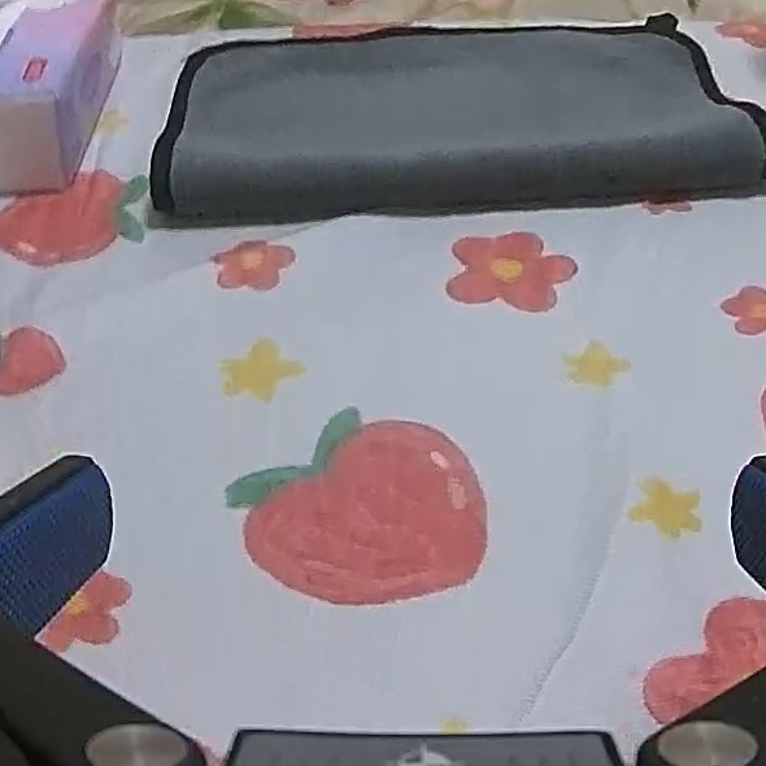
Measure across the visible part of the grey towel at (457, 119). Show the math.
Actual span: about 29.6 cm
Endpoints: (158, 136), (756, 104)
Span in pixels = sqrt((756 - 158)^2 + (136 - 104)^2) = 599 px
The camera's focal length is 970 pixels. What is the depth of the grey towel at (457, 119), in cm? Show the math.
Distance = focal length * actual span / span in pixels = 970 * 29.6 / 599 = 47.9 cm
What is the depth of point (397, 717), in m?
0.241
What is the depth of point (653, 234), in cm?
42.9
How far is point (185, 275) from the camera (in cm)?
39.7
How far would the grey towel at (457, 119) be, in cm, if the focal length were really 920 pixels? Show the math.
Distance = focal length * actual span / span in pixels = 920 * 29.6 / 599 = 45.5 cm
